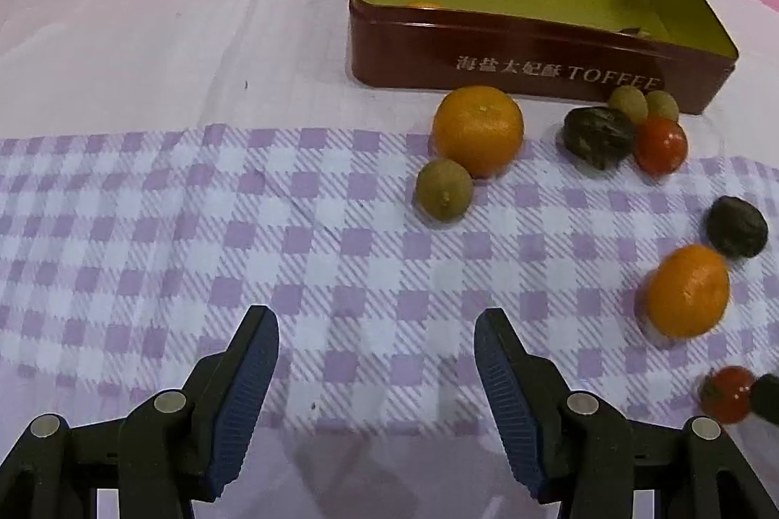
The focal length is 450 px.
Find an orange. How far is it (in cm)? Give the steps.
Position in the image: (478, 126)
Edges: (440, 104), (517, 152)
Size in pixels = √((517 − 440)² + (152 − 104)²) = 91 px
True size ≈ 4.0 cm
Depth = focal length × true size ÷ size in pixels = 450 × 4.0 ÷ 91 = 19.8 cm
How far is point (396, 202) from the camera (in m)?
0.196
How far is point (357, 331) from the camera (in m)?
0.168
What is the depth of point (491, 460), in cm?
14.3
